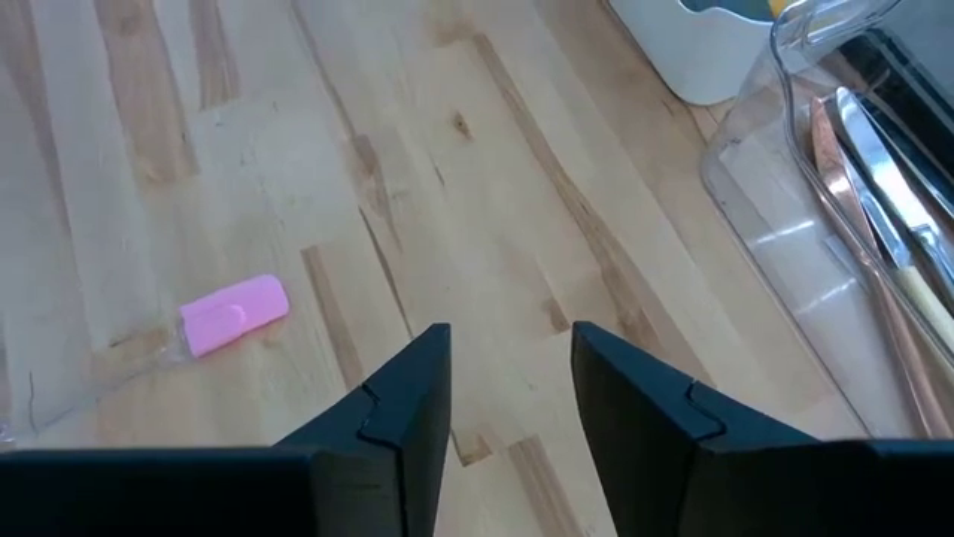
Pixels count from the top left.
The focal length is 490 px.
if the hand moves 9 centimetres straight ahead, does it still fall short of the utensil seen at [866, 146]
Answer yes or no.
Yes
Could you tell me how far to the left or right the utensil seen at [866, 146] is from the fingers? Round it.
0.25 metres right
